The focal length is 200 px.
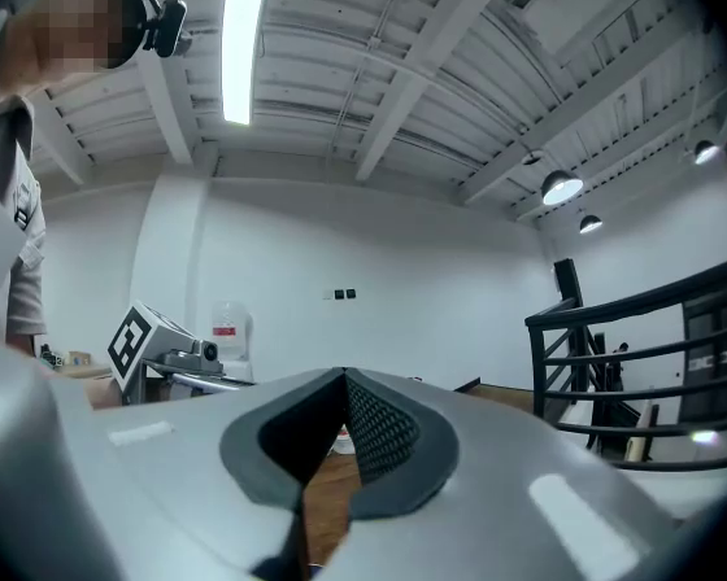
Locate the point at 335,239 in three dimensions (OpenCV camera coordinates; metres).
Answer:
(-0.292, -0.540, 1.996)

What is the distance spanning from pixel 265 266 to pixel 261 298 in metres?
0.31

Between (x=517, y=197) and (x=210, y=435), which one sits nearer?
(x=210, y=435)

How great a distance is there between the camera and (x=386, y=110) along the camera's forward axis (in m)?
1.33

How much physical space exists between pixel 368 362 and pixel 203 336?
1536 millimetres

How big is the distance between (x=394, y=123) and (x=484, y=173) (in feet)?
6.20

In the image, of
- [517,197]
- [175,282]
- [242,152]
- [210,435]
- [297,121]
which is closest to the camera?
[210,435]

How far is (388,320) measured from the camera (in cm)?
206.9

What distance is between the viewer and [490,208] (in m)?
3.31

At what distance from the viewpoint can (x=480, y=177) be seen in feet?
8.19

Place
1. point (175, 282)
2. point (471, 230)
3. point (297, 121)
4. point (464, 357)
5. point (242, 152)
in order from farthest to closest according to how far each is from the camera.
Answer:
point (471, 230) → point (464, 357) → point (242, 152) → point (297, 121) → point (175, 282)

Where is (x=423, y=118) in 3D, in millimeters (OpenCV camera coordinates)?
(690, -1826, 1623)

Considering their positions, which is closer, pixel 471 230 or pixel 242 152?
pixel 242 152

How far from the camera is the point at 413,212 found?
247.0cm

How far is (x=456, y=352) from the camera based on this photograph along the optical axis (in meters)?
2.36

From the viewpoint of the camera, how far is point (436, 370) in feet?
7.21

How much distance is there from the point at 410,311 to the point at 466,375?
122.1 centimetres

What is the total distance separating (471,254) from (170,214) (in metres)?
3.73

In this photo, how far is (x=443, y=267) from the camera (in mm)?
2512

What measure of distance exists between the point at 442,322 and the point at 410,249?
38.31 inches

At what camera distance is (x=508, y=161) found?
6.724 ft

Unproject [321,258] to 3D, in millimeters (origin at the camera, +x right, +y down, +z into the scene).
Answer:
(-422, -317, 1906)

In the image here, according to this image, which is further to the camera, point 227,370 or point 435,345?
point 435,345
